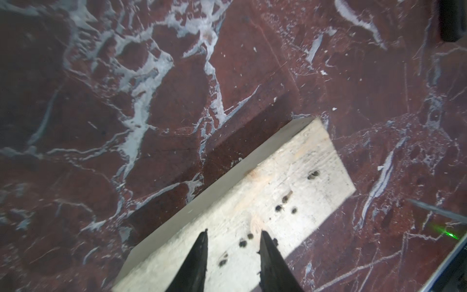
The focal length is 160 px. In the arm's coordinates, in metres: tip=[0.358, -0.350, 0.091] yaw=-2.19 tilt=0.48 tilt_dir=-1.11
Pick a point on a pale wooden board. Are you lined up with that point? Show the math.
Pale wooden board: pixel (242, 213)
Spot straight below the gripper: (222, 211)
Gap right in the picture ~ 0.016 m
Gap up in the picture ~ -0.003 m
Picture right, in the arm's axes = (cos(yaw), sin(yaw)) = (cos(-2.19), sin(-2.19)) = (-0.580, -0.814)
Picture up, in the arm's axes = (-sin(yaw), cos(yaw)) = (0.814, -0.580)
Move = gap right * picture right + gap up * picture up = 0.016 * (-0.580, -0.814) + (-0.003) * (0.814, -0.580) = (-0.012, -0.011) m
Target = tip + move = (0.358, -0.350) + (-0.012, -0.011) = (0.346, -0.361) m
Length of the move = sqrt((-0.012)**2 + (-0.011)**2) = 0.016 m
Lined up (within 0.02 m)? 0.016 < 0.02, so yes
